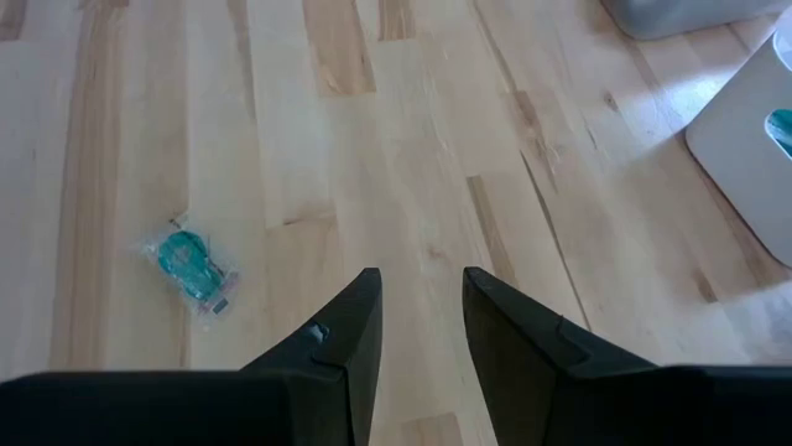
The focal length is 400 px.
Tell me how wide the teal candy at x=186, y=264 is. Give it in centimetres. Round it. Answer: 2 cm
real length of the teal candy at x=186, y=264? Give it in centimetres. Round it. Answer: 4 cm
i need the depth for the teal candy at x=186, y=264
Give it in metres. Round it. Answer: 0.22 m
